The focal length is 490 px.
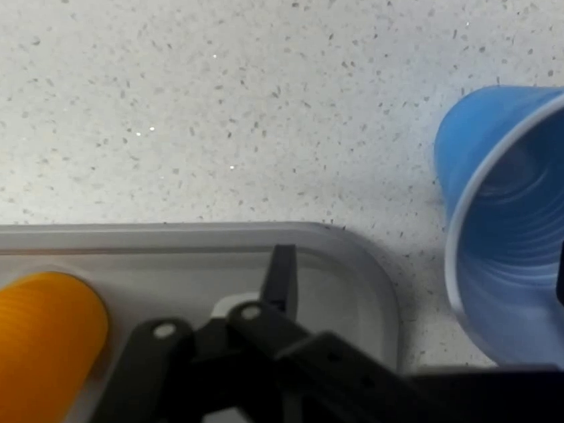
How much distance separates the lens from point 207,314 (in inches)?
10.76

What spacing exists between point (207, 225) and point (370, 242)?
0.084 m

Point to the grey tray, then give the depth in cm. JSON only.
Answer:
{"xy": [338, 292], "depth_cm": 26.2}

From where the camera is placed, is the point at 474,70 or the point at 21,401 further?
the point at 474,70

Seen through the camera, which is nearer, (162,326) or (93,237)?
(162,326)

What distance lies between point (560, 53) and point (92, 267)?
0.255m

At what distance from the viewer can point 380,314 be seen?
0.249 meters

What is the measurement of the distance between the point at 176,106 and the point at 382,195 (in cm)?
10.9

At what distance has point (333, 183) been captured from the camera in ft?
0.799

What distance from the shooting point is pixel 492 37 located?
0.213 m

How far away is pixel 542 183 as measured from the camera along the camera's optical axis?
214mm

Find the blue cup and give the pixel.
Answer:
[492,128]

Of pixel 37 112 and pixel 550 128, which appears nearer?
pixel 550 128

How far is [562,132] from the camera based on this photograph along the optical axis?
200 millimetres

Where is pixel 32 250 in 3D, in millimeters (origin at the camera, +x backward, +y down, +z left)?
(-264, 20, 126)

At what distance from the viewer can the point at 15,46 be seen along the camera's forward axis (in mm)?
235

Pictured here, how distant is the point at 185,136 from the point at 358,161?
0.277ft

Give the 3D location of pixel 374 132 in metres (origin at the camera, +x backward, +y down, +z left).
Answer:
(-0.233, -0.038, -0.045)

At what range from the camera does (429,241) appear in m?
0.249
